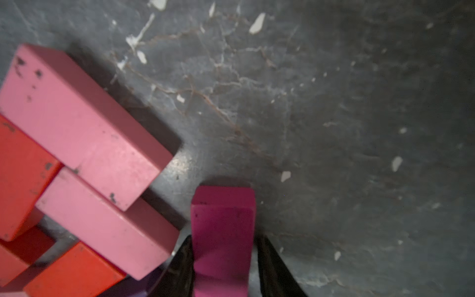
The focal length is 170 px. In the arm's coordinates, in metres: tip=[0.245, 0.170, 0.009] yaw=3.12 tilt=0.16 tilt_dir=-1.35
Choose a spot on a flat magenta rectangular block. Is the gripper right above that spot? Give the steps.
Flat magenta rectangular block: at (223, 221)
Where the gripper would land: (229, 244)
Gap right in the image ≈ -0.003 m
Gap up in the image ≈ 0.026 m
Image right, in the arm's axes = (cos(yaw), sin(yaw)) = (cos(3.12), sin(3.12)) = (-1.000, 0.022)
Image up, in the arm's axes = (-sin(yaw), cos(yaw)) = (-0.022, -1.000)
Move = gap right × image right + gap up × image up = -0.003 × (-1.000, 0.022) + 0.026 × (-0.022, -1.000) = (0.002, -0.026) m
Goal = tip + move = (0.245, 0.170) + (0.002, -0.026) = (0.247, 0.144) m
Length of the move = √(0.002² + (-0.026)²) = 0.026 m
Lined up (within 0.02 m)? 0.026 ≥ 0.02, so no
